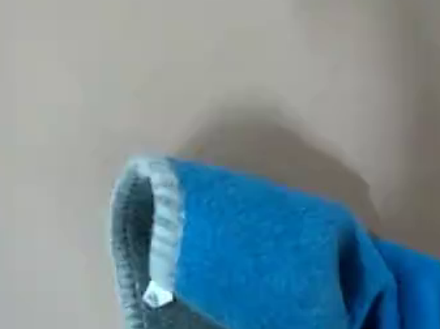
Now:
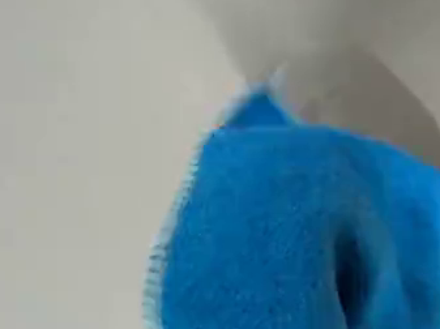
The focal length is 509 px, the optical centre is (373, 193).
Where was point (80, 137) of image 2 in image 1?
out of view
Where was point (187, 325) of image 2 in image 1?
moved
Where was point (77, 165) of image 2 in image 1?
out of view
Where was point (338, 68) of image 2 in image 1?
out of view
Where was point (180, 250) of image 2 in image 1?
moved
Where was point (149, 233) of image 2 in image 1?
out of view
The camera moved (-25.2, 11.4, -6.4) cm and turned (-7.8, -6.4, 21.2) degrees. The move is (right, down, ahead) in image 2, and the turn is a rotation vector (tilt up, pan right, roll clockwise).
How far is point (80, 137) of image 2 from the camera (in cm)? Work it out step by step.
In image 1: out of view, so can't triangulate
Depth ≈ 29.1 cm
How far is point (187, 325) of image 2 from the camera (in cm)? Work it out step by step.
In image 1: it moved, so can't triangulate
Depth ≈ 13.6 cm
